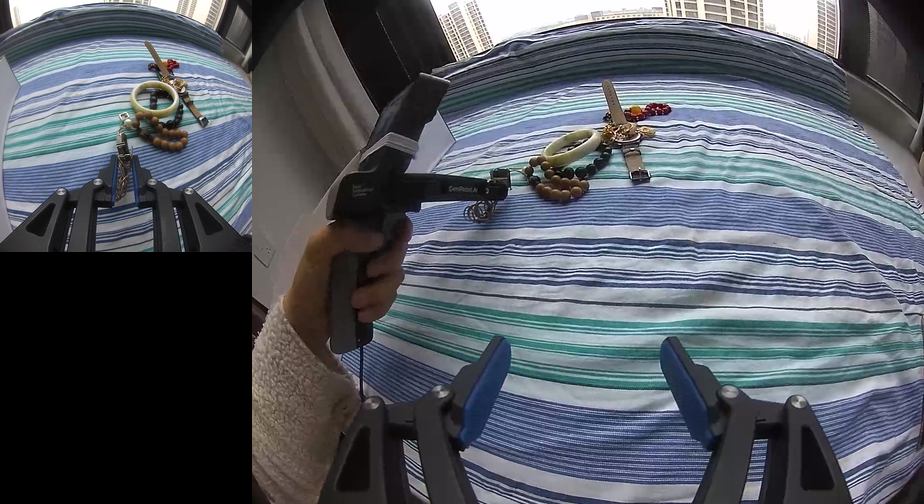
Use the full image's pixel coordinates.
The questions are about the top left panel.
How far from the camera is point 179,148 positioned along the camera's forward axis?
0.15 m

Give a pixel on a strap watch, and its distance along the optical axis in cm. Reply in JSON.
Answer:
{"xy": [175, 81], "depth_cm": 20.4}

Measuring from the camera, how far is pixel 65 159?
5.21 inches

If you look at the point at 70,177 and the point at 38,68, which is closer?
the point at 70,177

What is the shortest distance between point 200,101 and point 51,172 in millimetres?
284

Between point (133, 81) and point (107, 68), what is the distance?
0.207 ft

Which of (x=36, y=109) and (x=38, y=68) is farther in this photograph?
(x=38, y=68)

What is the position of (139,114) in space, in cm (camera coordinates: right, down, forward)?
(1.7, -1.5, 15.5)

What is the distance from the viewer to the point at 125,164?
117mm

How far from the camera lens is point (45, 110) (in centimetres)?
16.5

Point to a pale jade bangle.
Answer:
(154, 100)

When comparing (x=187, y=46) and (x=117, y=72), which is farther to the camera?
(x=187, y=46)

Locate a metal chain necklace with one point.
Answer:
(122, 180)

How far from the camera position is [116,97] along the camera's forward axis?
0.19 metres

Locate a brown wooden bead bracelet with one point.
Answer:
(167, 136)

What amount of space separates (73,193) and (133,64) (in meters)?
0.26

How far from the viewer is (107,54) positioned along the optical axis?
0.26m

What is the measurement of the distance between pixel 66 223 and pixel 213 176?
193 mm

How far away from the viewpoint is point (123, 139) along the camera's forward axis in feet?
0.45

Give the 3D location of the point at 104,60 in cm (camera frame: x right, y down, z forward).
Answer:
(-4.9, -14.9, 24.2)

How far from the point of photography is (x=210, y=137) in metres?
0.17

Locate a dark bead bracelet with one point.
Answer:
(175, 118)
